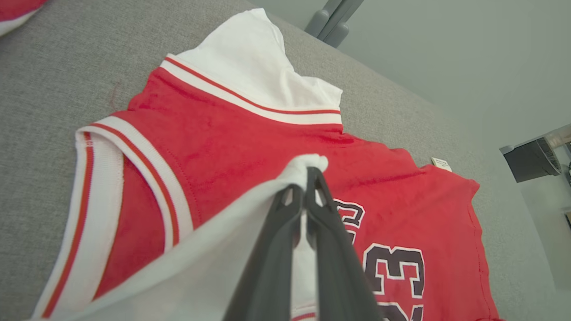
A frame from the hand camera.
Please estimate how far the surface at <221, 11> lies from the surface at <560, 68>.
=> Around 103.2 cm, point to point.
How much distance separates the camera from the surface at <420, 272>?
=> About 23.1 cm from the camera.
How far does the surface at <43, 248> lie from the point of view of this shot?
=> Estimated at 12.7 cm.
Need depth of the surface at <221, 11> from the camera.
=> 26.4 cm, roughly.
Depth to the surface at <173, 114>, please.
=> That's 18.1 cm.
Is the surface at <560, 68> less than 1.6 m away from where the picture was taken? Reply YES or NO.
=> YES
